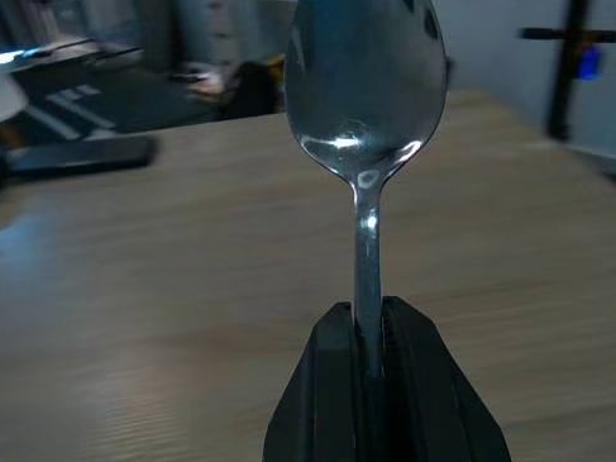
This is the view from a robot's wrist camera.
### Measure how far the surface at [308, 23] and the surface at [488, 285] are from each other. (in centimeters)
22.0

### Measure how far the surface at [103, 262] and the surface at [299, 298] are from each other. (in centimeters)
15.8

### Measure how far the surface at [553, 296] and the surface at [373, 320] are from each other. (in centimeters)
22.9

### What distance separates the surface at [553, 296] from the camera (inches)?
11.2

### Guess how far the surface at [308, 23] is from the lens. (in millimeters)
128

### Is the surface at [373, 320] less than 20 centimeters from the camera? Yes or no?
yes

